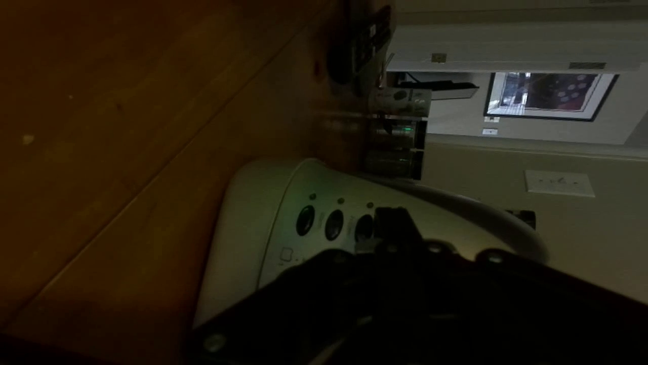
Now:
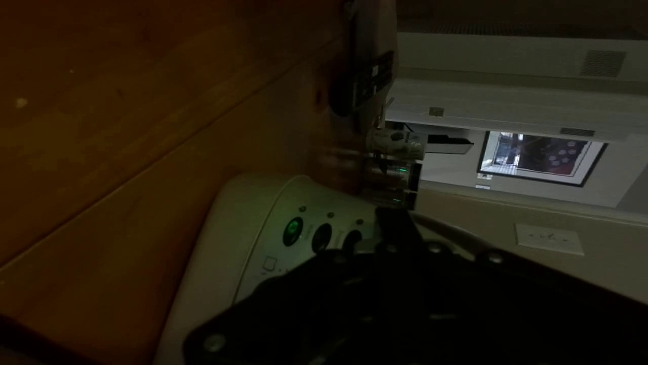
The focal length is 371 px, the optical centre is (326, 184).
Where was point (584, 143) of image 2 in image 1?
[594, 75]
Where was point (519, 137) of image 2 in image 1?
[526, 75]
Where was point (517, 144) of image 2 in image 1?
[524, 82]
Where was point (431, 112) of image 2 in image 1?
[433, 59]
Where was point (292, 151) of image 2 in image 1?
[295, 128]
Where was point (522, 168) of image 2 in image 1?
[530, 107]
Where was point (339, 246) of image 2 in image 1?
[351, 233]
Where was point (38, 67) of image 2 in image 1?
[37, 100]
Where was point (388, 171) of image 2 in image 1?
[393, 131]
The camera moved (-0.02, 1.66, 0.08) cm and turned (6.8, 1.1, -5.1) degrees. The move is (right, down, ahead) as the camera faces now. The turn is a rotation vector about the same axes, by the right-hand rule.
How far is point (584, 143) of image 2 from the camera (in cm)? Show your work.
Match in image 1: (594, 75)
Lens distortion: small
Without the rotation = (594, 75) rotated by (-6.8, -1.1, 5.1) degrees = (584, 145)
Parallax in y = 145 - 143 = 2 px, too small to triangulate
Depth ≈ 236.4 cm
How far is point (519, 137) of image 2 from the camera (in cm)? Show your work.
Match in image 1: (526, 75)
Lens distortion: small
Without the rotation = (526, 75) rotated by (-6.8, -1.1, 5.1) degrees = (519, 139)
Parallax in y = 139 - 137 = 2 px, too small to triangulate
Depth ≈ 260.1 cm
